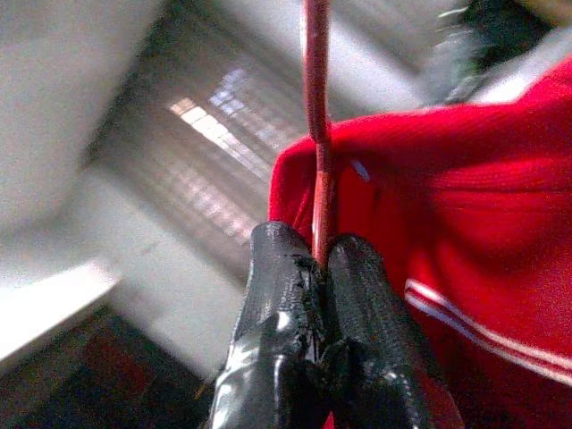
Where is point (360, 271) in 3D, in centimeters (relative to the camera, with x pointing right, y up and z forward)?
(1.5, -1.2, 7.3)

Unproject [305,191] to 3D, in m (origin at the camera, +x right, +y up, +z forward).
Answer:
(0.006, 0.006, 0.113)

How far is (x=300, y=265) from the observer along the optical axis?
0.245 feet

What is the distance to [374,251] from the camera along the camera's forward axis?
0.077m

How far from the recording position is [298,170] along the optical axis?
0.112 metres

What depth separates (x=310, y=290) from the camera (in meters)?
0.069

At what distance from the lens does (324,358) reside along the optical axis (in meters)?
0.066

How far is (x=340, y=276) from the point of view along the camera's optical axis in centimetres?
7.3

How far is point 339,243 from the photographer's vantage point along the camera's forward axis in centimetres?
8.4

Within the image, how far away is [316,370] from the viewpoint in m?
0.065

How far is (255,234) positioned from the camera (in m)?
0.098
